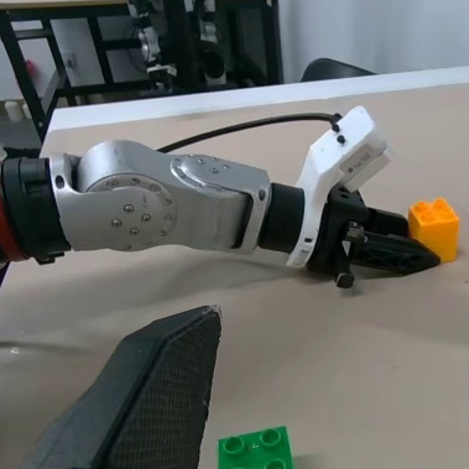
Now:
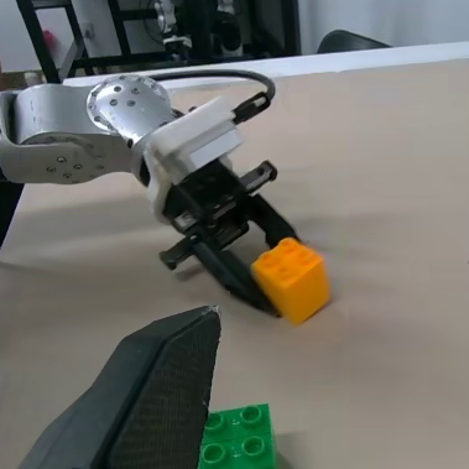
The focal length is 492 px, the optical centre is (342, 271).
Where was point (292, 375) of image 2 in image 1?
[303, 398]
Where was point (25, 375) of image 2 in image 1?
[33, 406]
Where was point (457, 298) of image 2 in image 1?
[458, 317]
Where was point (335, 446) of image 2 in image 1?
[351, 466]
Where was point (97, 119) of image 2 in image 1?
moved
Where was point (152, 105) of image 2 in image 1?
moved
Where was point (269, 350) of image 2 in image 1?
[278, 374]
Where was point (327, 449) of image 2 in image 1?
out of view
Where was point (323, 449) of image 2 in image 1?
out of view
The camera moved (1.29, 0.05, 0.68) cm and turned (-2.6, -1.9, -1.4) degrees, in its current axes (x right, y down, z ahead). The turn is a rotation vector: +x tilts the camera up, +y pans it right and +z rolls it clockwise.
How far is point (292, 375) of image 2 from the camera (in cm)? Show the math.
Match in image 1: (303, 398)
Lens distortion: small
Corrected for the turn = (303, 398) rotated by (2.6, 1.9, 1.4) degrees = (317, 373)
Disparity in x = 317 - 292 = 25 px
Pixels from centre = 317 - 342 = -25 px
Depth = (focal length * move right - pixels from centre * move ahead) / disparity = (492 * 1.29 - (-25) * 0.68) / 25 = (634.68 - (-17)) / 25 = 651.68 / 25 = 26.1 cm
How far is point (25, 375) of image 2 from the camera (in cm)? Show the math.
Match in image 1: (33, 406)
Lens distortion: too large to triangulate
Estimated depth ~ 27.4 cm
